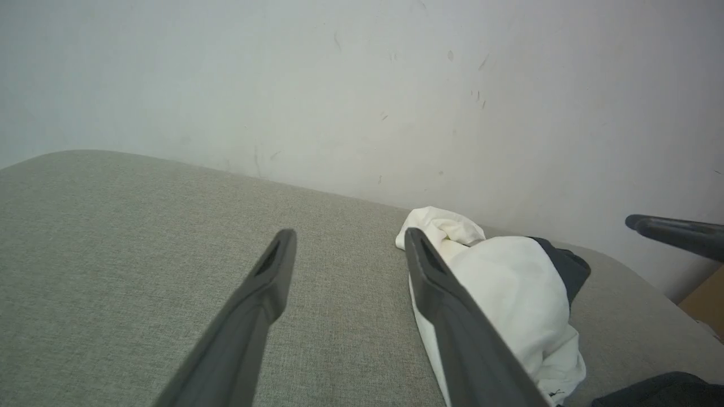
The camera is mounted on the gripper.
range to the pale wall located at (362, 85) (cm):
51.7
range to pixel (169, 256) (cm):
25.3
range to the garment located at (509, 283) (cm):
22.2
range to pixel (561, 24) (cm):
47.9
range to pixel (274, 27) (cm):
46.8
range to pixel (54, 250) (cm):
23.0
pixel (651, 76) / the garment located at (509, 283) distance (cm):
62.9
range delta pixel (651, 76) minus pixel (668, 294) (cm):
-30.8
